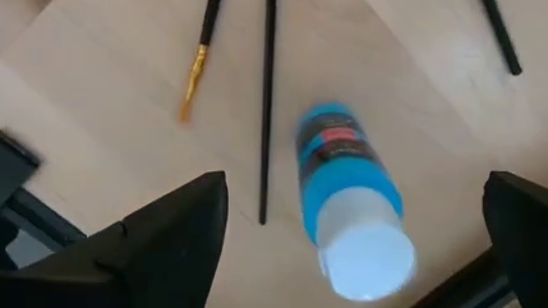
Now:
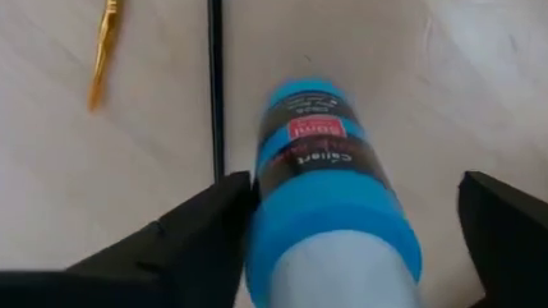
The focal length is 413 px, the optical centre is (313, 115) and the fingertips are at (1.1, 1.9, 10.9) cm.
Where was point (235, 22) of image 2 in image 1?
[283, 66]
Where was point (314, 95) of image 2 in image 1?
[336, 115]
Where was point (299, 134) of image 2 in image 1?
[328, 139]
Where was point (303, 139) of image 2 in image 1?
[330, 142]
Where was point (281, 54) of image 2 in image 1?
[313, 87]
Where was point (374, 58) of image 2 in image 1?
[376, 91]
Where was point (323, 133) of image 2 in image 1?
[343, 138]
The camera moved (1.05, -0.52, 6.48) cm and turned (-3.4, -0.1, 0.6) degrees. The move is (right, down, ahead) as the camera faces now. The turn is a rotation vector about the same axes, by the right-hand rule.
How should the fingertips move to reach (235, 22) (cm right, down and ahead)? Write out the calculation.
Same point in image 1: (283, 66)
Lens distortion: small
Without the rotation = (283, 66) rotated by (3.4, 0.1, -0.6) degrees = (283, 41)
Disparity in x = 283 - 235 = 48 px
Pixels from centre = 283 - 313 = -30 px
Depth = (focal length * move right - pixels from centre * move ahead) / disparity = (413 * 1.05 - (-30) * 6.48) / 48 = (433.65 - (-194.4)) / 48 = 628.05 / 48 = 13.1 cm
Right of the camera = (x - centre x) * depth / focal length = (235 - 313) * 13.1 / 413 = -2.5 cm
Down from the camera = (y - centre y) * depth / focal length = (22 - 115) * 13.1 / 413 = -2.9 cm
Offset = (right, down, depth) - fingertips = (-2.5, -2.9, 13.1) - (1.1, 1.9, 10.9) = (-3.6, -4.8, 2.2) cm
Between the fingers? no
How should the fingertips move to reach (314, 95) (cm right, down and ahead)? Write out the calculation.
Same point in image 1: (336, 115)
Lens distortion: small
Without the rotation = (336, 115) rotated by (3.4, 0.1, -0.6) degrees = (337, 90)
Disparity in x = 337 - 314 = 23 px
Pixels from centre = 337 - 313 = 24 px
Depth = (focal length * move right - pixels from centre * move ahead) / disparity = (413 * 1.05 - 24 * 6.48) / 23 = (433.65 - 155.52) / 23 = 278.13 / 23 = 12.1 cm
Right of the camera = (x - centre x) * depth / focal length = (314 - 313) * 12.1 / 413 = 0.0 cm
Down from the camera = (y - centre y) * depth / focal length = (95 - 115) * 12.1 / 413 = -0.6 cm
Offset = (right, down, depth) - fingertips = (0.0, -0.6, 12.1) - (1.1, 1.9, 10.9) = (-1.1, -2.5, 1.2) cm
Between the fingers? no
